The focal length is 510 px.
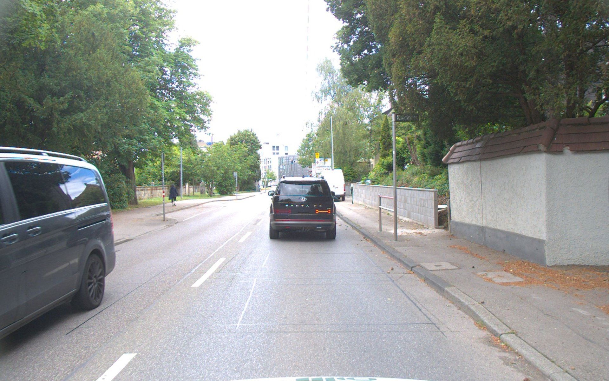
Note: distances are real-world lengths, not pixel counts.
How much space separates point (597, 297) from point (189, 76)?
38.6 m

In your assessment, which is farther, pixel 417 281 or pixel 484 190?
pixel 484 190

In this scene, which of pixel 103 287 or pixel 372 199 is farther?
pixel 372 199

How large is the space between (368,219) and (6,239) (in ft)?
51.7

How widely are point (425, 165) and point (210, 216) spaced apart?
10.8 metres

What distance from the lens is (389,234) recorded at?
13692mm

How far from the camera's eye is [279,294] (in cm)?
688

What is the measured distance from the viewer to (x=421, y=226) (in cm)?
1561

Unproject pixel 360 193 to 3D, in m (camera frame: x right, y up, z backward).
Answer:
(3.34, -0.38, -33.56)

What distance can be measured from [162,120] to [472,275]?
30389 mm

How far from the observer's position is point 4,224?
4.41 meters

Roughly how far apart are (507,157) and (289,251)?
477 centimetres

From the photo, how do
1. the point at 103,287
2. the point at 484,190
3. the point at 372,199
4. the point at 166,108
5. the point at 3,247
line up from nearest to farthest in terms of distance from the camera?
the point at 3,247
the point at 103,287
the point at 484,190
the point at 372,199
the point at 166,108

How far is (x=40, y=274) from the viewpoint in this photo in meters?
5.05

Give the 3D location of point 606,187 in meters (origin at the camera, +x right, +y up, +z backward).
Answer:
(4.66, -0.01, -8.03)

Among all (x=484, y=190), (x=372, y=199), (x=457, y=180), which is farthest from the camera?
(x=372, y=199)

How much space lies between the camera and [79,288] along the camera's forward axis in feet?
19.8

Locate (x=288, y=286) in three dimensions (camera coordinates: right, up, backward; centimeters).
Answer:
(-30, -135, -736)

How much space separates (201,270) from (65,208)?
3308 millimetres

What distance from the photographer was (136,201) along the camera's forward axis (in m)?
40.1

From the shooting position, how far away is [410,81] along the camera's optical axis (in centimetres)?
917

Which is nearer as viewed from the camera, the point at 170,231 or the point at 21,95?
the point at 170,231

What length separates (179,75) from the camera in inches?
1550
